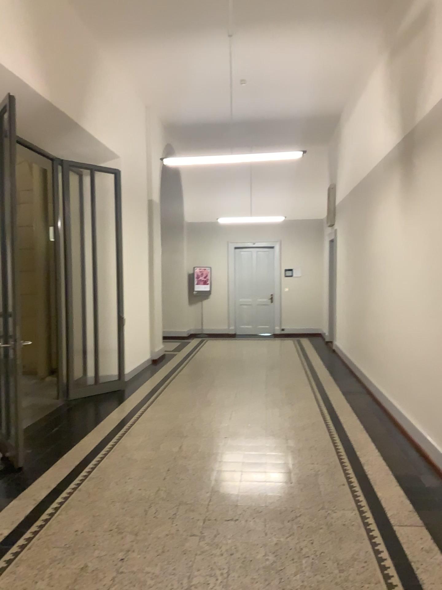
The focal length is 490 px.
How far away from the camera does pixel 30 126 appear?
457 cm

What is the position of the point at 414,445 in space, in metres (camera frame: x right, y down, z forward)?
(1.77, 1.42, 4.48)

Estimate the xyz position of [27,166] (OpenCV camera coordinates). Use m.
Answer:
(-1.73, -1.10, 4.43)

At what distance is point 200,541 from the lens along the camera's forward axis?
9.68 ft

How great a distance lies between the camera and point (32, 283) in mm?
4391

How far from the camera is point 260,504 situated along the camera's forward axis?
3.38 m

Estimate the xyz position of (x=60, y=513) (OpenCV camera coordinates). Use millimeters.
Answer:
(-1075, 1511, 3301)

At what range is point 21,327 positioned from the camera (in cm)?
428

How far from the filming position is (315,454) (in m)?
4.30

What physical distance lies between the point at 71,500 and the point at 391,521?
219 centimetres

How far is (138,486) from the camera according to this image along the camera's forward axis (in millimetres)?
3701

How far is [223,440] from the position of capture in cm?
465

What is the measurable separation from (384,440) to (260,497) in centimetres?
168

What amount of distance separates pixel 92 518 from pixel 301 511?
139cm

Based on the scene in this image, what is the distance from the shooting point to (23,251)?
419 cm
